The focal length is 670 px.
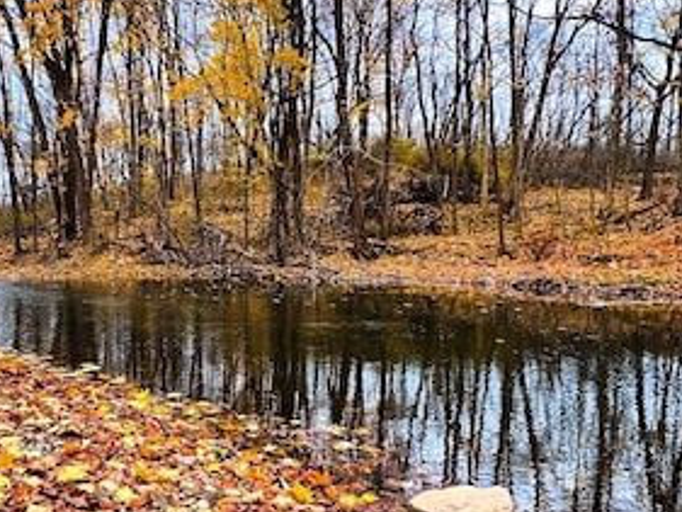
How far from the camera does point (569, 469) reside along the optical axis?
216 inches

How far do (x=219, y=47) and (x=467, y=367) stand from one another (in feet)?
47.4

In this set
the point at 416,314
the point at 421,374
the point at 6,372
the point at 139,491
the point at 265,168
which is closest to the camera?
the point at 139,491

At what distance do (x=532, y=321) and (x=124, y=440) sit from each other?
8.16m

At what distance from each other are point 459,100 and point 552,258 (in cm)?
1366

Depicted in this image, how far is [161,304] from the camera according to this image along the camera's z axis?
13.5 meters

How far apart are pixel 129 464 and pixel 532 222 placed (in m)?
23.5

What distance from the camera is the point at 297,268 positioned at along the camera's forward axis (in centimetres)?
1912

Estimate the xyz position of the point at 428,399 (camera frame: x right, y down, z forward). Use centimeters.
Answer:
(85, 150, 718)

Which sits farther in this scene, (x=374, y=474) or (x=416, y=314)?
(x=416, y=314)

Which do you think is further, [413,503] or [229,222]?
[229,222]

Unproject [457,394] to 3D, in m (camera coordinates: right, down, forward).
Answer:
(1.16, 1.47, 7.33)

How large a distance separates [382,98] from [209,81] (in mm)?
6385

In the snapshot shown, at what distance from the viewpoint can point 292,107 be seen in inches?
823

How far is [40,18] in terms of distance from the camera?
2103 cm

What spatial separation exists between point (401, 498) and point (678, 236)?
52.6 ft

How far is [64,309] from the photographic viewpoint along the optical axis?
13.0 m

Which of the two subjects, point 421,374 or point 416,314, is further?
point 416,314

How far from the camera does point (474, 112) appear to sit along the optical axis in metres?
32.4

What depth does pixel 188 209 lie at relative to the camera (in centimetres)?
3358

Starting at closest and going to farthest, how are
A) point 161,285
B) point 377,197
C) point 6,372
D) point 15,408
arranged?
point 15,408 → point 6,372 → point 161,285 → point 377,197

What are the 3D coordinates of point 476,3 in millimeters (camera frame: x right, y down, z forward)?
(4562, -8977, 25977)

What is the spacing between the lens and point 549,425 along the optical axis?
6440mm
